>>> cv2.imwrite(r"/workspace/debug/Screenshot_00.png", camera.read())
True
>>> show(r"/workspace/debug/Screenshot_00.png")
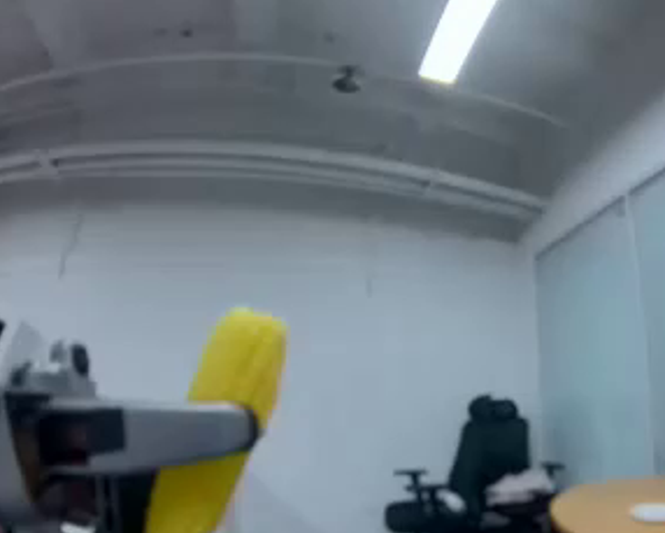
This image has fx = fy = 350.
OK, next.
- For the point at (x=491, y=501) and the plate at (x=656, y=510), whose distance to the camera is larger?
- The point at (x=491, y=501) is further.
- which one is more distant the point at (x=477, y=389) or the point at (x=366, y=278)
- My answer is the point at (x=366, y=278).
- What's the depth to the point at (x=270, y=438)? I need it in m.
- It's about 2.36 m away.
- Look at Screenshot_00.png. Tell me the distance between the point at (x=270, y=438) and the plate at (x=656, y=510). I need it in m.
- About 2.33 m.
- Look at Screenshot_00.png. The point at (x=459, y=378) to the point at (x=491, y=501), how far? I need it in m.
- Approximately 0.98 m.
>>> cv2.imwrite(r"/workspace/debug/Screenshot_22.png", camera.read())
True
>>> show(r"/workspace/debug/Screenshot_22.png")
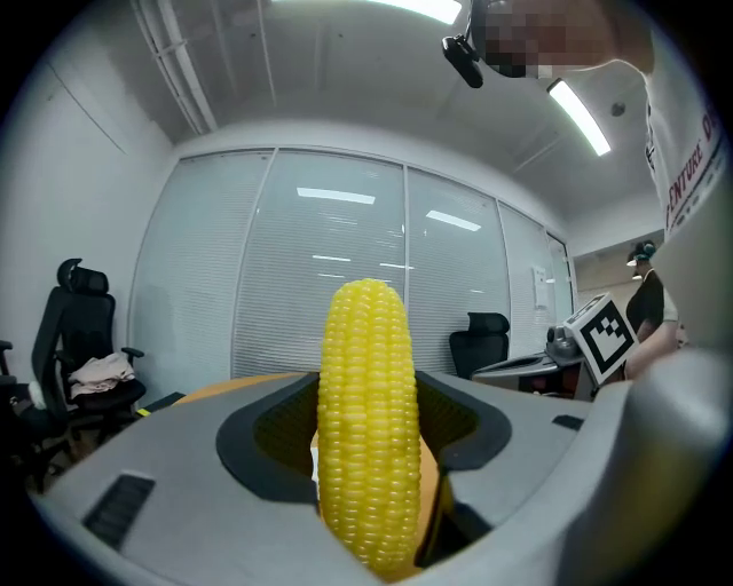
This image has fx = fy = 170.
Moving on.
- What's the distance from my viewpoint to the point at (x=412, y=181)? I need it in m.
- I'd estimate 1.27 m.
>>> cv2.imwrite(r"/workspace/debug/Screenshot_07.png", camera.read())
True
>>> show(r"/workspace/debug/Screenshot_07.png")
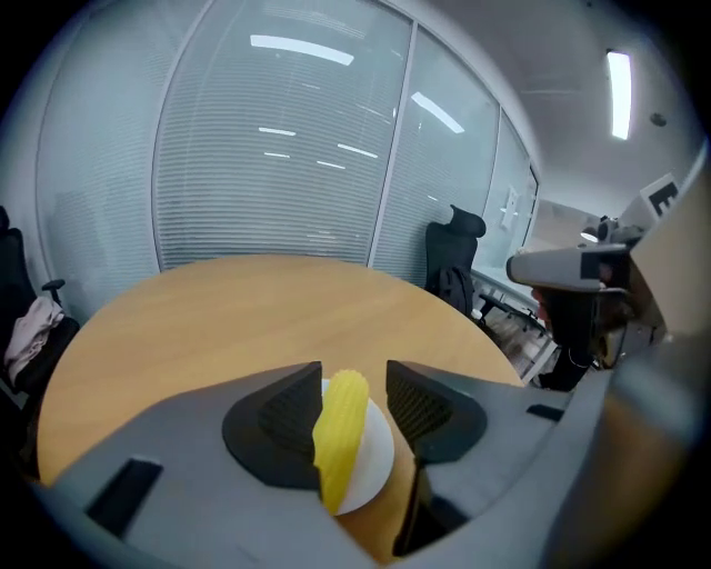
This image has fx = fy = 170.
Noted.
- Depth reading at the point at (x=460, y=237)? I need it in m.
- I'd estimate 1.03 m.
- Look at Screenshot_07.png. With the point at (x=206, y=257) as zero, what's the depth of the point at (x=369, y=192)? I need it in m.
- 0.19 m.
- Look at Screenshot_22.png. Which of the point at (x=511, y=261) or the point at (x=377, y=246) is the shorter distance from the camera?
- It looks like the point at (x=377, y=246) is nearer.
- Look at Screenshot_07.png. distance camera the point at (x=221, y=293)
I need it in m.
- I'd estimate 0.34 m.
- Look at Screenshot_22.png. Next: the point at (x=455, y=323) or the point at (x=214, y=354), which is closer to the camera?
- It looks like the point at (x=214, y=354) is nearer.
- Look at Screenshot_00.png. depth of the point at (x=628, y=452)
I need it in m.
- 1.21 m, roughly.
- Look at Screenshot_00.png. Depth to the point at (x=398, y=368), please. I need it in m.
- The point at (x=398, y=368) sits about 2.51 m away.
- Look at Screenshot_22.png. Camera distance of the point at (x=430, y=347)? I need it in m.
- Roughly 1.10 m.
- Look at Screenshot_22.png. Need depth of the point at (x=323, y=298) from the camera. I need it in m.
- I'd estimate 1.01 m.
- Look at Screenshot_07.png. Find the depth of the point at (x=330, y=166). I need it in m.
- The depth is 0.64 m.
